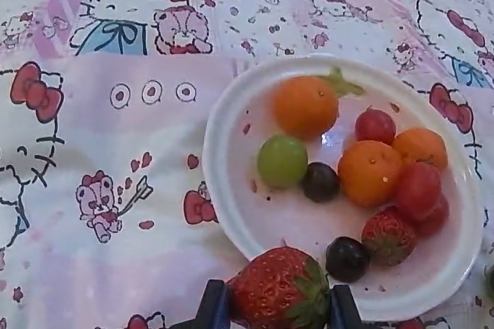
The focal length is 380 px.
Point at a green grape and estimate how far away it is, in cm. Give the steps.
Location: (282, 162)
Endpoints: (281, 134), (281, 190)
Apparent size = 190 - 134 = 56 px
Actual size ≈ 3.4 cm
Depth = focal length · actual size / apparent size = 380 · 3.4 / 56 = 23.1 cm
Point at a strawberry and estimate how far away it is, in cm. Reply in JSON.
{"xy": [389, 237], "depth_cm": 21.4}
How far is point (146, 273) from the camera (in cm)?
18.1
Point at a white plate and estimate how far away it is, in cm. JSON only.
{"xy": [227, 147], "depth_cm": 22.7}
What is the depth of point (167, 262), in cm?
18.8
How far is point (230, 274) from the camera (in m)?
0.194
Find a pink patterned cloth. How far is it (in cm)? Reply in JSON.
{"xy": [26, 171], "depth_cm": 19.6}
